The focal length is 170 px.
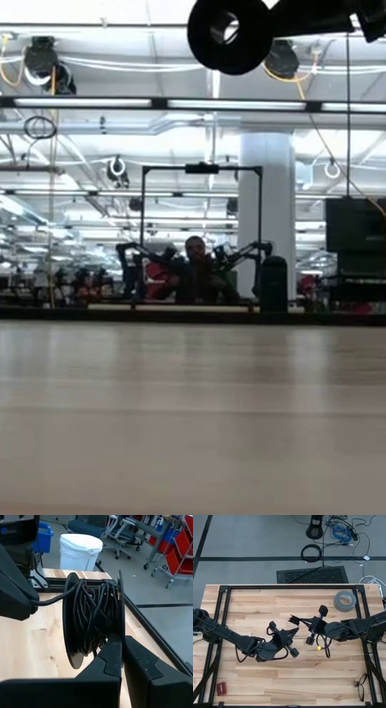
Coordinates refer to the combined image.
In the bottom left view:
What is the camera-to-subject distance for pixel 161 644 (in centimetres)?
52.4

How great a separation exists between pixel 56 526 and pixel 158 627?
341.4 cm

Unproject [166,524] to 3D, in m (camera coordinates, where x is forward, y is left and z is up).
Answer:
(3.044, -1.265, 1.574)

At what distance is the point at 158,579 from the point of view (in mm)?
3185

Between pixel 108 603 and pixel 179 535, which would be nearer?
pixel 108 603

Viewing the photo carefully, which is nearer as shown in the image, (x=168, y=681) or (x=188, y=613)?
(x=168, y=681)

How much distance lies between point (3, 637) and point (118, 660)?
41.6cm

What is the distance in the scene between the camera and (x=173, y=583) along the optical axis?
10.594ft

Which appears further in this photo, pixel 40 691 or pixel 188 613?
pixel 188 613

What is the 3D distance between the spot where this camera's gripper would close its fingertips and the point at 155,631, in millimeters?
488

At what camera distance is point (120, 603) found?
116mm

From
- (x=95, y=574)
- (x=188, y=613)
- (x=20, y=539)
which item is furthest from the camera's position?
(x=188, y=613)

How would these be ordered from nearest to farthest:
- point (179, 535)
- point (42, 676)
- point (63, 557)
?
point (42, 676), point (63, 557), point (179, 535)

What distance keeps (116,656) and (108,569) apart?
9.707 feet

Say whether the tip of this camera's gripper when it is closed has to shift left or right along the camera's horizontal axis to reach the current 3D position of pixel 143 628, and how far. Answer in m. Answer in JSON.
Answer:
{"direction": "right", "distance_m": 0.144}

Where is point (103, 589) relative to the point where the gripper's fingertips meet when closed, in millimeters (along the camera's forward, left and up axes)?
(14, 11, 35)

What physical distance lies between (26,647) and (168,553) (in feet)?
10.475

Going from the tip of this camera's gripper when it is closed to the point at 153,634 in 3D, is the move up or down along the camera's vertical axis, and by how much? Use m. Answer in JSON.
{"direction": "down", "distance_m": 0.055}

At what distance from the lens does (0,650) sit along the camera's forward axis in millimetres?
387

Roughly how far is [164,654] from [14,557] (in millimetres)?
522

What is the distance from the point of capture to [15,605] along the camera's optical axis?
0.081 metres

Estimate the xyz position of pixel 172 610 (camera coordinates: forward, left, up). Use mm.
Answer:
(2378, -1071, 12)

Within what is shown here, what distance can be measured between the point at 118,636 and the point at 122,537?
145.81 inches

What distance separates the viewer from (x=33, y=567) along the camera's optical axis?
0.540 m

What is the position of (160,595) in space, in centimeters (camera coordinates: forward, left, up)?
(266.9, -101.1, 25.7)

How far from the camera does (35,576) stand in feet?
1.967

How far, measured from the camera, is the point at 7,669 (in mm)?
359
